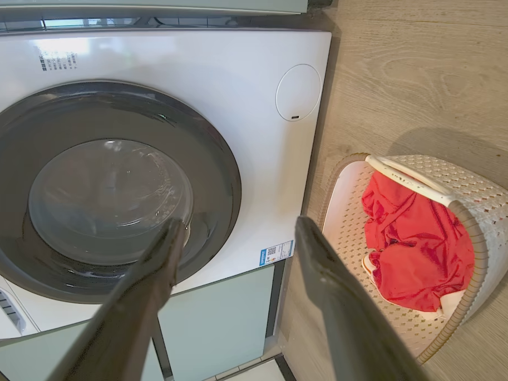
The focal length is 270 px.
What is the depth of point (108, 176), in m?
0.53
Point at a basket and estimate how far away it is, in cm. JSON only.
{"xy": [488, 209], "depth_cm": 28.6}
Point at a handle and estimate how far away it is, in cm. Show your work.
Position in the image: (389, 167)
Edge pixels: (366, 157), (454, 199)
Span in the image = sqrt((454 - 366)^2 + (199 - 157)^2) = 98 px
Real span ≈ 10.7 cm
Distance = focal length * real span / span in the image = 270 * 10.7 / 98 = 29.5 cm
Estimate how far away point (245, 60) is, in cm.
50.2
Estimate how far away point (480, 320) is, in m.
0.38
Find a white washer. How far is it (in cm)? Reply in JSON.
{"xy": [70, 137], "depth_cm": 42.9}
